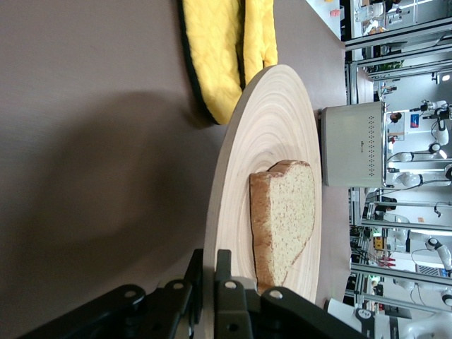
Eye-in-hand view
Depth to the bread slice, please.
Roughly 259 mm from the viewpoint.
